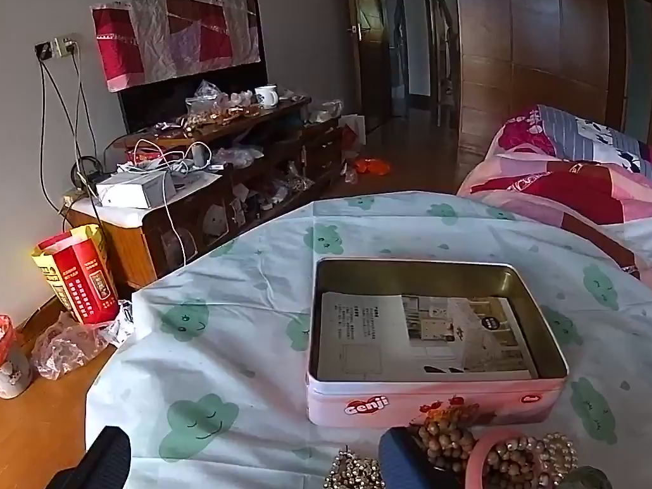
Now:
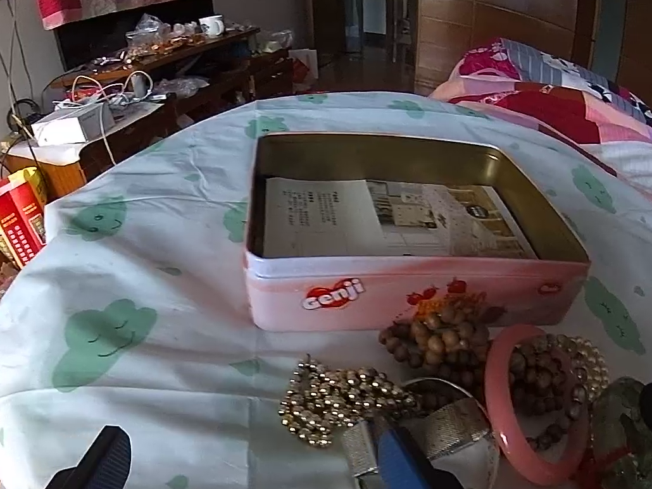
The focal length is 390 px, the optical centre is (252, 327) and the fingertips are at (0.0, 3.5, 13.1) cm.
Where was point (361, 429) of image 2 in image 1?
out of view
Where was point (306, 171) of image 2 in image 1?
[353, 287]
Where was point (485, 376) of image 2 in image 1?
[467, 467]
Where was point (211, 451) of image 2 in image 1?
out of view
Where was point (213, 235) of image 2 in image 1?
[279, 343]
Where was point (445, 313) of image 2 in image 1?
[444, 421]
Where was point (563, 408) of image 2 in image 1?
out of view
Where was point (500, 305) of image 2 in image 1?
[490, 411]
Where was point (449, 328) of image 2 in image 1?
[444, 434]
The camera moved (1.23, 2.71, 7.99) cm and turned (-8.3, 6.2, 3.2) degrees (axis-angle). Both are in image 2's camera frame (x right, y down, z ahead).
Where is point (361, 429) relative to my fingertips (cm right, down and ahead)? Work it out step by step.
Match in image 1: out of view, so can't triangulate
Depth: about 13.8 cm
Right of the camera: about 4.1 cm
Down from the camera: about 3.8 cm
From the fingertips = (right, down, depth) - fingertips = (4.1, 3.8, 13.8) - (0.0, 3.5, 13.1) = (4.1, 0.3, 0.7) cm
Between the fingers? maybe
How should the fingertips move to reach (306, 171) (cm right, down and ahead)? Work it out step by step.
Match in image 1: (353, 287)
Lens distortion: too large to triangulate
Depth: about 29.0 cm
Right of the camera: about 4.2 cm
Down from the camera: about -12.4 cm
From the fingertips = (right, down, depth) - fingertips = (4.2, -12.4, 29.0) - (0.0, 3.5, 13.1) = (4.2, -15.9, 15.9) cm
Between the fingers? no
